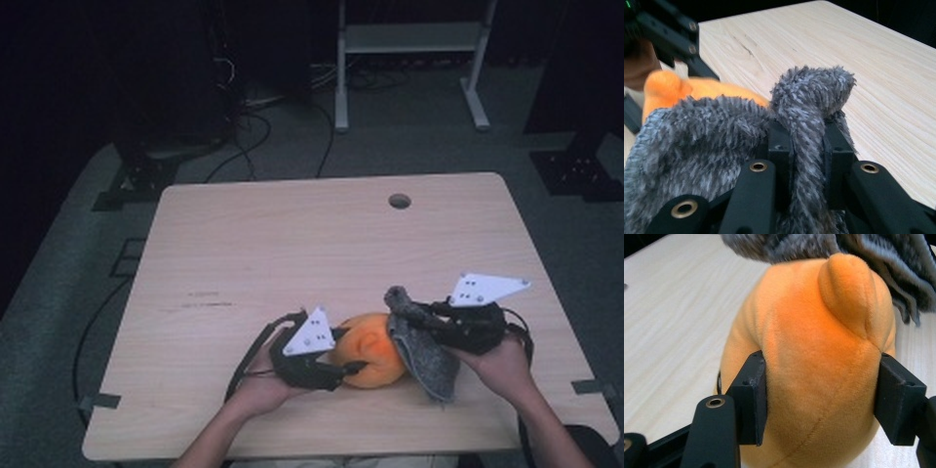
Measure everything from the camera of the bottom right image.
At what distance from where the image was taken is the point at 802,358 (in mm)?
83

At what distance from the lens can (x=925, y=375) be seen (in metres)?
0.187

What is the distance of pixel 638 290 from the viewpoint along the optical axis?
37.1 centimetres

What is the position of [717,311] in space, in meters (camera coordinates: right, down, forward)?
(-0.086, -0.055, 0.301)

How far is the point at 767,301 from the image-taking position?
9.4cm

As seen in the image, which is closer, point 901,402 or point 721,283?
point 901,402

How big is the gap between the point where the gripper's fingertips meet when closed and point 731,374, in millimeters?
47

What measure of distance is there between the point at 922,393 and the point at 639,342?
12.20 inches

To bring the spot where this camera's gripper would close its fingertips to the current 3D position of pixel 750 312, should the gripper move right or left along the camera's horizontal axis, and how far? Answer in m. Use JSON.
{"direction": "left", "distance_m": 0.034}

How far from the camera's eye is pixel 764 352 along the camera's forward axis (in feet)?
0.295

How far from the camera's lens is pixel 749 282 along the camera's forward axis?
0.342 meters

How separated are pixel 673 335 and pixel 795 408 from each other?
244mm

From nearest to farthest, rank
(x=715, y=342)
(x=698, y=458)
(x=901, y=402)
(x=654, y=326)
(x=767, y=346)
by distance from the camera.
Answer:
(x=698, y=458)
(x=901, y=402)
(x=767, y=346)
(x=715, y=342)
(x=654, y=326)

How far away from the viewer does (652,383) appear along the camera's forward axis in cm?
23.3

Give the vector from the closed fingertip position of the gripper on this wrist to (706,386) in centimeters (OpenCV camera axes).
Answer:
(-9.3, 2.8, 10.8)

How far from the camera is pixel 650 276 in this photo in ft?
1.319

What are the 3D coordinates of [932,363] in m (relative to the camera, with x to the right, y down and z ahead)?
(0.150, 0.012, 0.194)

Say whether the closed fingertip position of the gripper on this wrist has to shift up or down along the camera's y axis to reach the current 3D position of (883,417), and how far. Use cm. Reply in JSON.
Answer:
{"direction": "down", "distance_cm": 1.9}

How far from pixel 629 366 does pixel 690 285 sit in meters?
0.163

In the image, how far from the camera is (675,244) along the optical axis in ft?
1.621

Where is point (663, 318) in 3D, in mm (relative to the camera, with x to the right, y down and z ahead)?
(-161, -46, 309)

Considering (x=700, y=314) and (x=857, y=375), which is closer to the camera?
(x=857, y=375)

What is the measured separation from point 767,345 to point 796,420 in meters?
0.033

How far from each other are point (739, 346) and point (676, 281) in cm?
32.4

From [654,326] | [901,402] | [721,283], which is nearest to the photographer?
[901,402]

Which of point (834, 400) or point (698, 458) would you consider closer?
point (698, 458)
